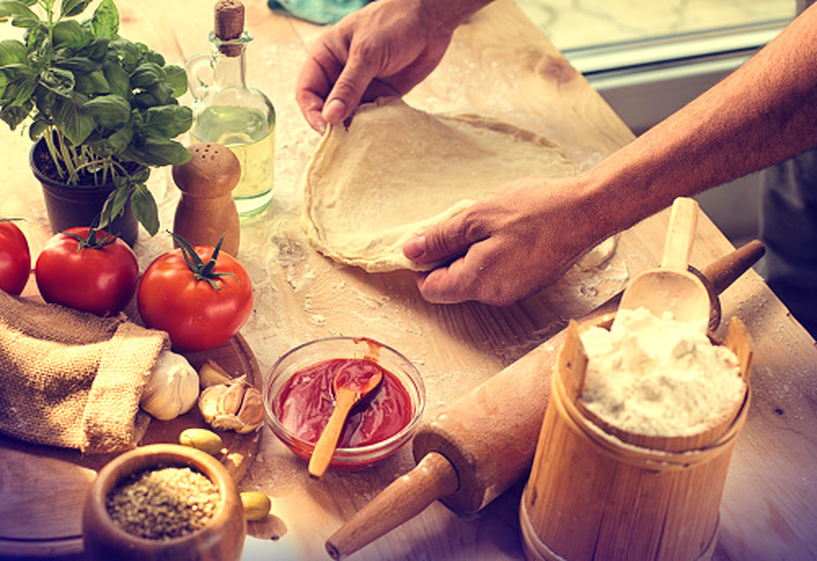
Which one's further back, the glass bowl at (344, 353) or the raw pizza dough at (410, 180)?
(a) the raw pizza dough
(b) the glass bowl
(a) the raw pizza dough
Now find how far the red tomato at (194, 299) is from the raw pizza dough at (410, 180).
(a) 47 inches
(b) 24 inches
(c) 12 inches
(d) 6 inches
(c) 12 inches
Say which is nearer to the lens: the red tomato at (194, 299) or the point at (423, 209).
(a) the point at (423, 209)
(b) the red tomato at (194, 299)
(b) the red tomato at (194, 299)
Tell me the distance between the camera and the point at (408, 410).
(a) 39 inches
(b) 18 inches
(a) 39 inches
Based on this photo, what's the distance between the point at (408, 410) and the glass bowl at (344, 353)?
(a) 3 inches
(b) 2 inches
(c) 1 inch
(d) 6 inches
(a) 3 inches
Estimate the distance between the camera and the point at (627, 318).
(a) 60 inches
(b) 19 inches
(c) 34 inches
(c) 34 inches
